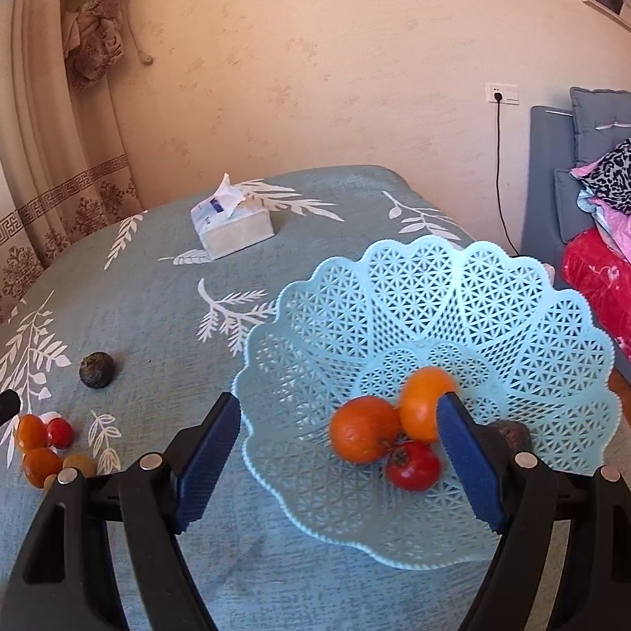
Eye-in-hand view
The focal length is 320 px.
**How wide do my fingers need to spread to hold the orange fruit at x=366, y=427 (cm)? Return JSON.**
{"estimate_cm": 4}

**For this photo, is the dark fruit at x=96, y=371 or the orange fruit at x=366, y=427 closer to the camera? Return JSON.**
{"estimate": "orange fruit"}

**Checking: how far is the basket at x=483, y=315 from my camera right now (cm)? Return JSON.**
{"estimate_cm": 22}

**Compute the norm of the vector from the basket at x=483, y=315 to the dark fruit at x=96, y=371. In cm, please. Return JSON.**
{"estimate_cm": 34}

